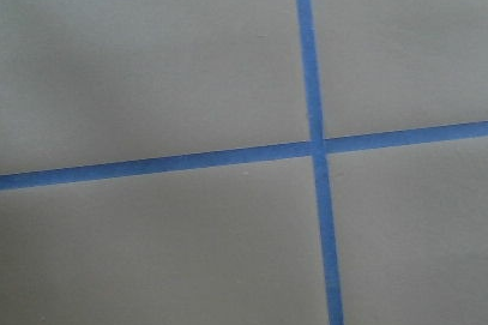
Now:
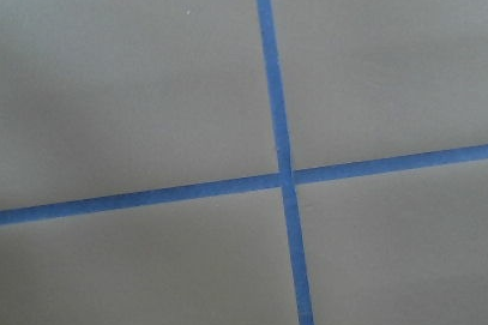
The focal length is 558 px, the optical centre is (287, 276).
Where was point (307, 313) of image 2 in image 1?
[334, 285]
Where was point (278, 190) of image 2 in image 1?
[309, 158]
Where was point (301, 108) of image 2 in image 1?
[334, 75]
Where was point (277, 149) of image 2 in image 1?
[309, 116]
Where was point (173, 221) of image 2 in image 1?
[200, 187]
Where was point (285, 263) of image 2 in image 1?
[314, 233]
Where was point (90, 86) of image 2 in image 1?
[120, 48]
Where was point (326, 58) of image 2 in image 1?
[362, 24]
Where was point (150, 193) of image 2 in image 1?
[178, 158]
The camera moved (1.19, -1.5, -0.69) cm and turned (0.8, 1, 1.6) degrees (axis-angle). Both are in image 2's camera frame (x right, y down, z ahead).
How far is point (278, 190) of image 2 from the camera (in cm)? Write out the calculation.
Same point in image 1: (309, 158)
Lens distortion: small
With the camera's turn undone = (309, 158) rotated by (-0.8, -1, -1.6) degrees = (296, 166)
Shift in y = 166 - 190 = -24 px
Pixels from centre = 166 - 276 = -110 px
Depth = (focal length * move down - pixels from centre * move ahead) / shift = (558 * (-1.5) - (-110) * (-0.69)) / (-24) = (-837 - 75.9) / (-24) = -912.9 / (-24) = 38.0 cm
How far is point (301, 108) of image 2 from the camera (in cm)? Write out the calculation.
Same point in image 1: (334, 75)
Lens distortion: small
With the camera's turn undone = (334, 75) rotated by (-0.8, -1, -1.6) degrees = (319, 83)
Shift in y = 83 - 108 = -25 px
Pixels from centre = 83 - 276 = -193 px
Depth = (focal length * move down - pixels from centre * move ahead) / shift = (558 * (-1.5) - (-193) * (-0.69)) / (-25) = (-837 - 133.17) / (-25) = -970.17 / (-25) = 38.8 cm
